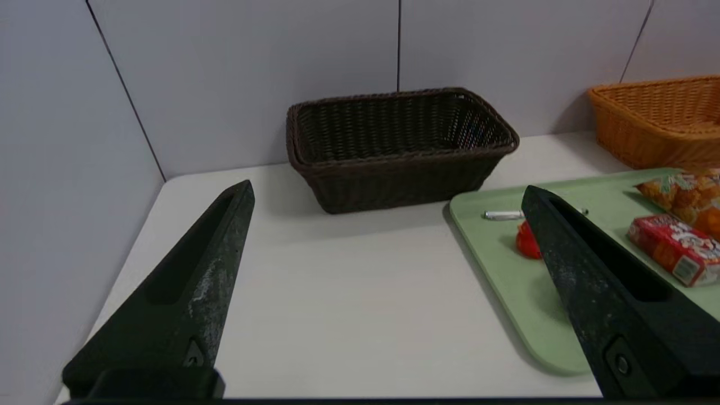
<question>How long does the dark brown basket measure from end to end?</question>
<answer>286 mm</answer>
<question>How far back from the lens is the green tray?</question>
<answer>505 mm</answer>
